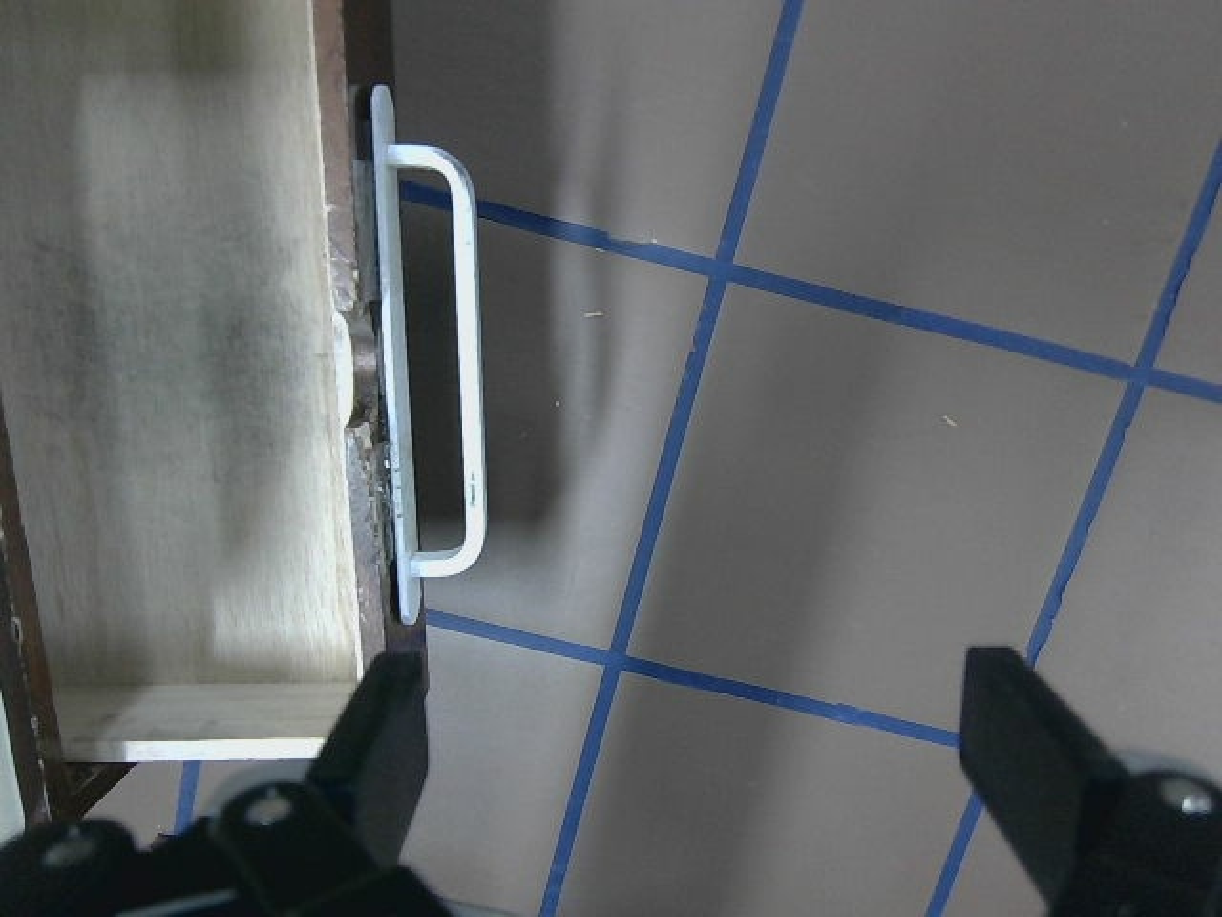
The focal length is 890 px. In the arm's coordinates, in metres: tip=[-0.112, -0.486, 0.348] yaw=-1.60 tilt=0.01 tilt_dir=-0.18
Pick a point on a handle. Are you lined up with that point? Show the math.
Handle: pixel (417, 564)
Going straight down, the gripper lands at: (660, 405)
Error right in the image ~ -0.098 m
Error up in the image ~ -0.040 m
Image right, in the arm's axes = (cos(yaw), sin(yaw)) = (cos(-1.60), sin(-1.60)) = (-0.029, -1.000)
Image up, in the arm's axes = (-sin(yaw), cos(yaw)) = (1.000, -0.029)
Move = error right * image right + error up * image up = -0.098 * (-0.029, -1.000) + (-0.040) * (1.000, -0.029) = (-0.037, 0.099) m
Goal = tip + move = (-0.112, -0.486) + (-0.037, 0.099) = (-0.149, -0.387) m
Distance to move = sqrt((-0.037)**2 + 0.099**2) = 0.106 m
Lined up (within 0.02 m)? 0.106 >= 0.02, so no
